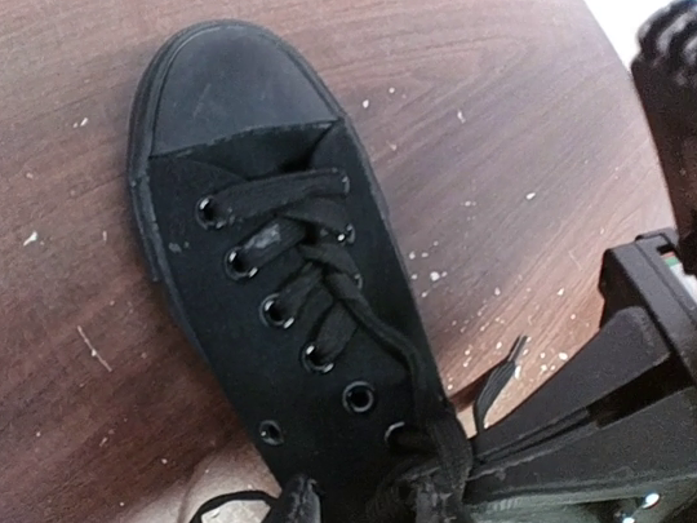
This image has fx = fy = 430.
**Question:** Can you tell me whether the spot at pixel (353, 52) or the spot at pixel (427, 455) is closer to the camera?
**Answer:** the spot at pixel (427, 455)

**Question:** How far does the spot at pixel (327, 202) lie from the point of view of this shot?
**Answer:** 13.1 cm

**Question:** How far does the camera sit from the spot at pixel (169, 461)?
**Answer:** 13.1 cm

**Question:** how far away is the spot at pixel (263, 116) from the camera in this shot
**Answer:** 12.4 cm

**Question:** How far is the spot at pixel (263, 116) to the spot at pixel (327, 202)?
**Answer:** 3.2 cm

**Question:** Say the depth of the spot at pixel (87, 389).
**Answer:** 12.3 cm

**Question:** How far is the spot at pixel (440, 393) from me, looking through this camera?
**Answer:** 11.6 cm

